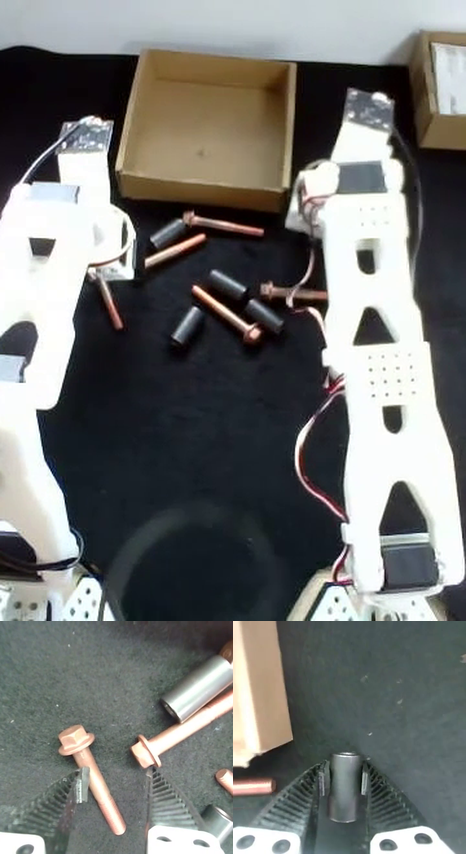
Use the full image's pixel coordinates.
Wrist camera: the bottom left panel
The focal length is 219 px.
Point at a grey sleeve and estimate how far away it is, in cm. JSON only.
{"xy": [198, 689], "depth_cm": 10.1}
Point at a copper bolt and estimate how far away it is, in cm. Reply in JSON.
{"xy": [93, 782], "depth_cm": 12.4}
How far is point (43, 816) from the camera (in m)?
0.087
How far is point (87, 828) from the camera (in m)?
0.139
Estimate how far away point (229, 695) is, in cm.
11.1
